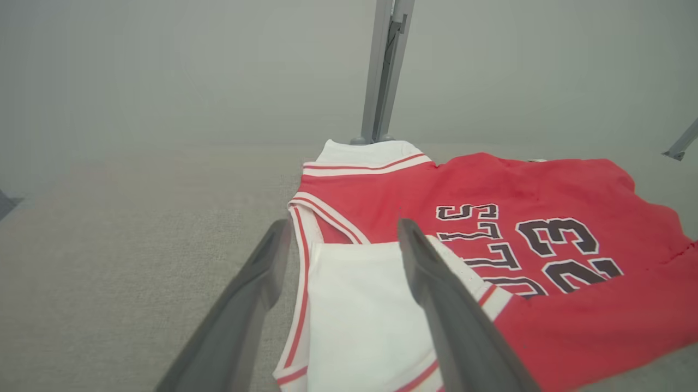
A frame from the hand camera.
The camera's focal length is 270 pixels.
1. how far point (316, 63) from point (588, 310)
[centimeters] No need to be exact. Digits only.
59
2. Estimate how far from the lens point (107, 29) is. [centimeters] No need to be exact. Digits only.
48
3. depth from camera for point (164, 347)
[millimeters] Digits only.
166
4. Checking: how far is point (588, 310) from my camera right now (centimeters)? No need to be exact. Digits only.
18
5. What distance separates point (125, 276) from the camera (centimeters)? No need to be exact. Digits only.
20
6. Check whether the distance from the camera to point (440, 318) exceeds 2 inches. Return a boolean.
True
